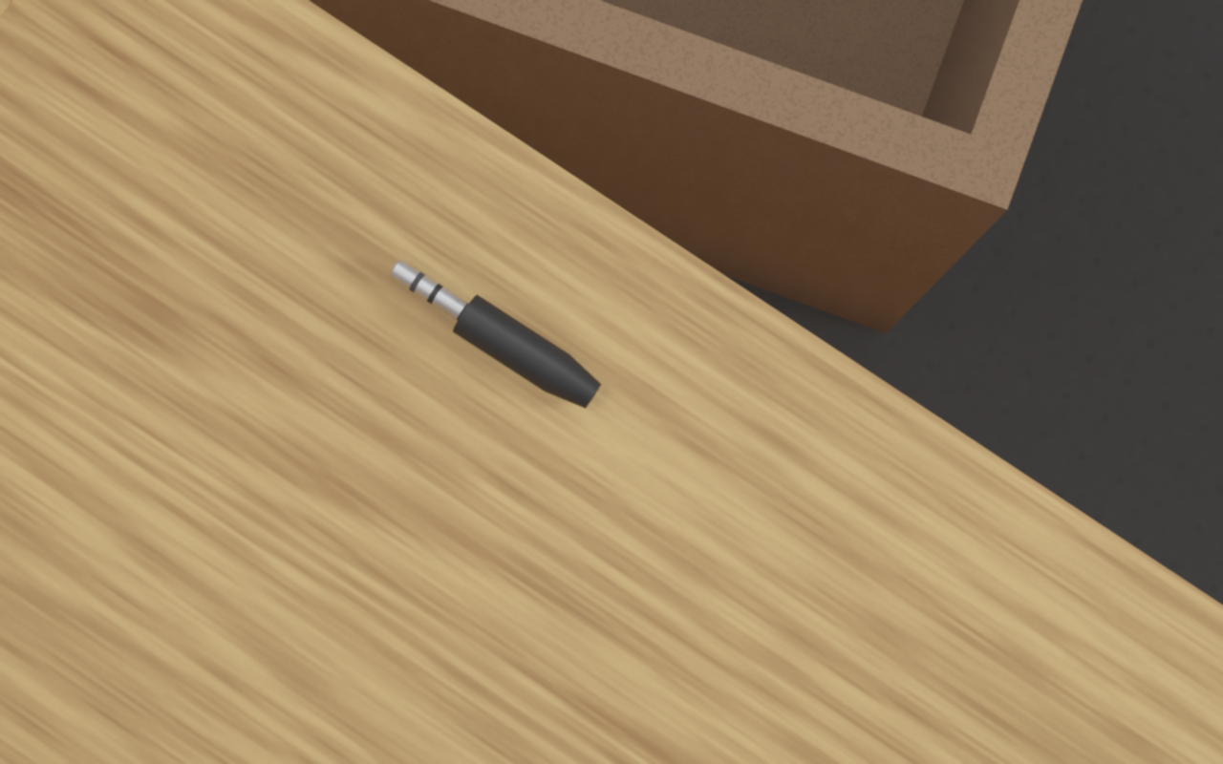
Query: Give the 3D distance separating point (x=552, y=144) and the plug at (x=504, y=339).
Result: 21.2 cm
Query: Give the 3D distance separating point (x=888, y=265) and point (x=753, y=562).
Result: 21.0 cm
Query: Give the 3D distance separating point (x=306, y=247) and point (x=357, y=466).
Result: 3.7 cm
